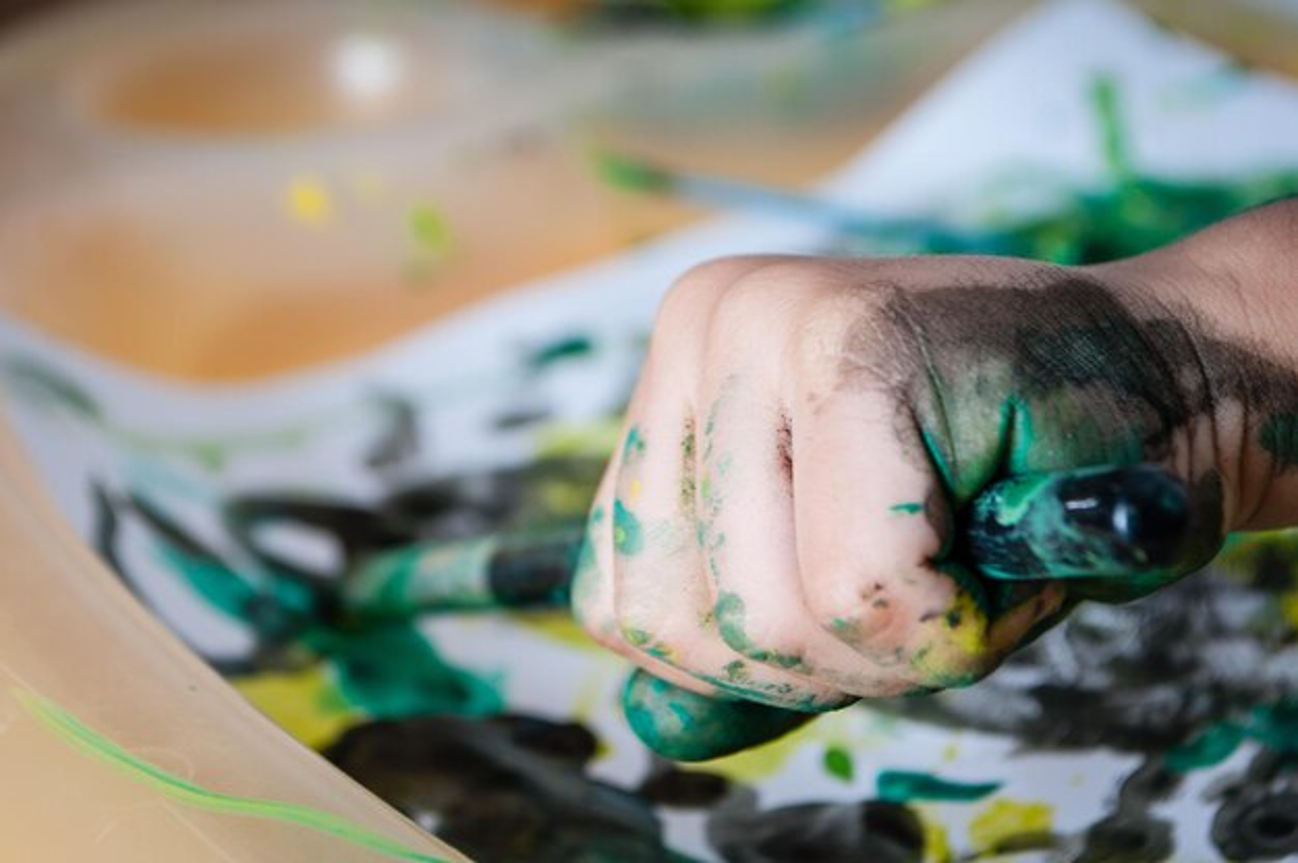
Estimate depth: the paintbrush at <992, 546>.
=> Approximately 29.3 cm
